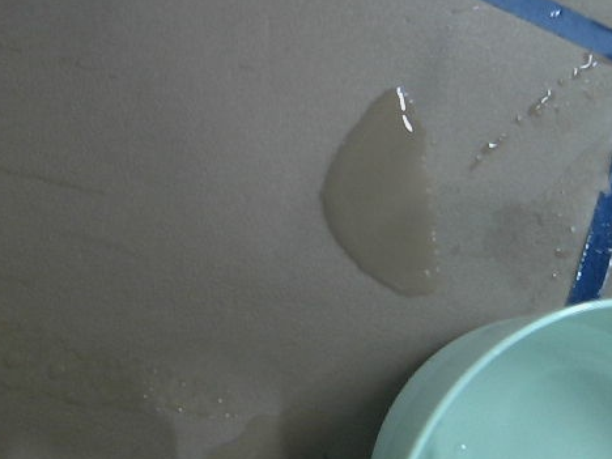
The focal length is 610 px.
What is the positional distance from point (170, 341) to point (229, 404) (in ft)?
0.08

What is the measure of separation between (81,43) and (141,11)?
1.8cm

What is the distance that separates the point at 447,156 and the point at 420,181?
12 mm

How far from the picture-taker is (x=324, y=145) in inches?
6.85

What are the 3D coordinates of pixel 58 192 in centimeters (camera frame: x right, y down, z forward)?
(-6.5, -1.0, 15.9)

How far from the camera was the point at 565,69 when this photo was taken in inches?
7.48

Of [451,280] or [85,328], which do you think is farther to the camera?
[451,280]

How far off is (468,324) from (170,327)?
0.09m

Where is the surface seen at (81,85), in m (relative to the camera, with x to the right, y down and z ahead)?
(-0.060, -0.038, 0.160)

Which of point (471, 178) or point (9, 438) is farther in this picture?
point (471, 178)

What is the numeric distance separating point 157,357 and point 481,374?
0.09m

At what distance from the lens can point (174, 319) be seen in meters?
0.17

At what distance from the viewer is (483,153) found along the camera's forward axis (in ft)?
0.60

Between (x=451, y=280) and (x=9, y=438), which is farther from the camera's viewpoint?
(x=451, y=280)

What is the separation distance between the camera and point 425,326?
0.18 meters

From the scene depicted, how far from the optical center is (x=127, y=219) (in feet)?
0.54

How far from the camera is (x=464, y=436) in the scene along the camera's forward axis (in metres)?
0.18

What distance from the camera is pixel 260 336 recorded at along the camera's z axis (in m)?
0.17

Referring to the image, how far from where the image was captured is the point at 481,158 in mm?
184

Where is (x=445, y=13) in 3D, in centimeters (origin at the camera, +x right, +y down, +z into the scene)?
(4.2, -6.5, 18.2)

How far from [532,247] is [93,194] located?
0.13 m
